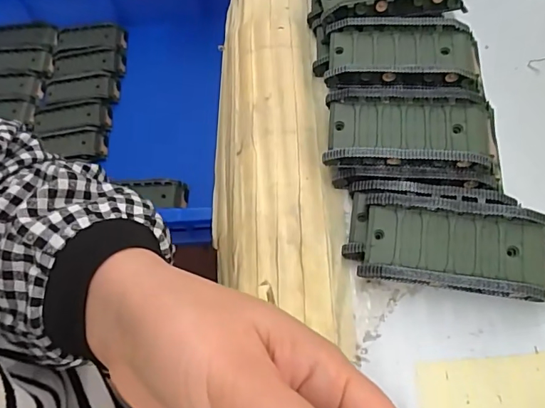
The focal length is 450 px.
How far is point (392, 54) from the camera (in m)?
0.279
